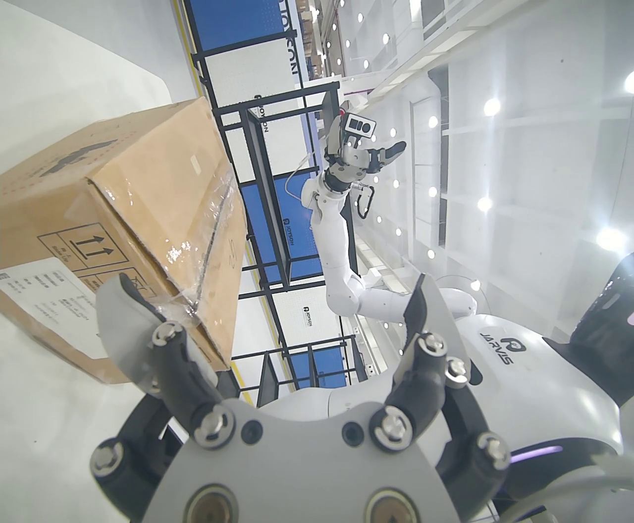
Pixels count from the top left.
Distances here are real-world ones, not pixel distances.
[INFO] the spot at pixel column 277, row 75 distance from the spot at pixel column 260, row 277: 7.7 ft
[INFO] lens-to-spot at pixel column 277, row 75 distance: 8.1 ft
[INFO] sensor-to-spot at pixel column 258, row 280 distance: 11.0 ft
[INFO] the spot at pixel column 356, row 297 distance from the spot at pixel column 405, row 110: 18.3 ft
